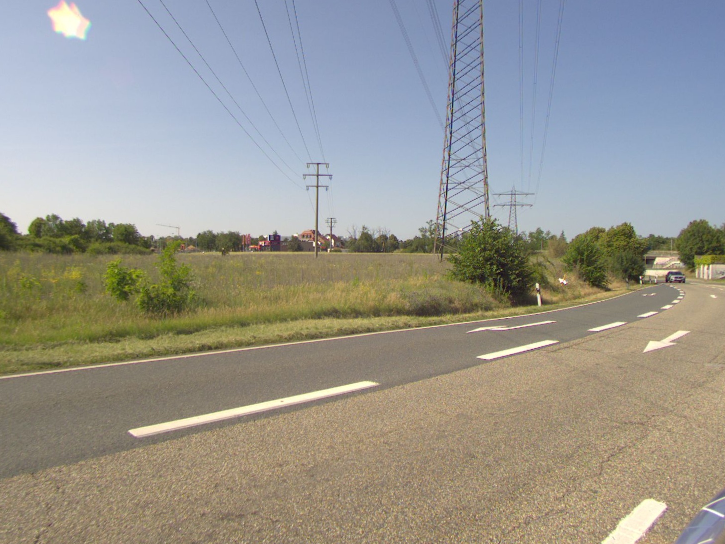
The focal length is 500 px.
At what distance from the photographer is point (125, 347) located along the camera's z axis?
27.8ft

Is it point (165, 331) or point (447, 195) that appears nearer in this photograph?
point (165, 331)

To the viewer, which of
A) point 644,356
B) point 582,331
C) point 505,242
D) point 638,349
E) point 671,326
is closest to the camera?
point 644,356

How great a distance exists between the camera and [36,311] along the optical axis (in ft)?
37.2

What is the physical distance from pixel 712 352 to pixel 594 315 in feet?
25.6

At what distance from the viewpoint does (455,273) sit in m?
25.6

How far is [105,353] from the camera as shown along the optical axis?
779 centimetres

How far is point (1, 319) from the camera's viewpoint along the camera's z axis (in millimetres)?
10284

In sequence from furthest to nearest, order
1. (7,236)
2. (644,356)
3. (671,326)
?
(7,236), (671,326), (644,356)

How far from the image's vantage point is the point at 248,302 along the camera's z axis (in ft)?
48.3

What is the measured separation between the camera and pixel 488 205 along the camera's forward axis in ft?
191

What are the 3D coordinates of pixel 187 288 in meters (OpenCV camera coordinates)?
(-4.82, 0.43, 13.34)

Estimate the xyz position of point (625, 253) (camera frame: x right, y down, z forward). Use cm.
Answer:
(3408, -239, 6777)

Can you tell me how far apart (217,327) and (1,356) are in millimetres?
4282

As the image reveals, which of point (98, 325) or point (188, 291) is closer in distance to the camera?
point (98, 325)

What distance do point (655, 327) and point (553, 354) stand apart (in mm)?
6655

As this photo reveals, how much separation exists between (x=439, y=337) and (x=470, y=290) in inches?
455

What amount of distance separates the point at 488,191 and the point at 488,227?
34.6 metres

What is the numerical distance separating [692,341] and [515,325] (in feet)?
12.4

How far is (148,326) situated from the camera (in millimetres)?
10177

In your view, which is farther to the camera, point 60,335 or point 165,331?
point 165,331

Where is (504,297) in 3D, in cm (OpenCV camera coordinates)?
(662, 115, 2397)

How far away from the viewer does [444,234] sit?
6529 centimetres
